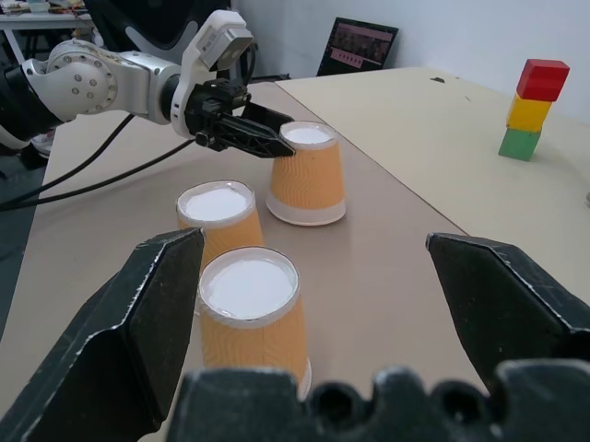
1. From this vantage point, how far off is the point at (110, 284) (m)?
0.065 m
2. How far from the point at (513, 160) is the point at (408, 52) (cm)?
53.6 cm
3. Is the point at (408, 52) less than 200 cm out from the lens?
Yes
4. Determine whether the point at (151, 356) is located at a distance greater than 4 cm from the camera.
Yes
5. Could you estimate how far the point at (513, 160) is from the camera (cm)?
51.0 cm
